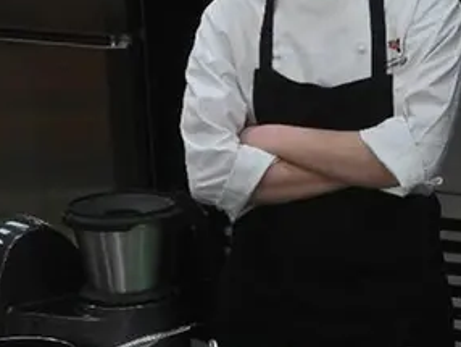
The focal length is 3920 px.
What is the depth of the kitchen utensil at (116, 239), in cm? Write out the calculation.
Opposite edges: (64, 220), (180, 220)
Real size ≈ 16.0 cm
Size in pixels = 180 - 64 = 116 px
Depth = focal length × real size / size in pixels = 3920 × 16.0 / 116 = 540.7 cm
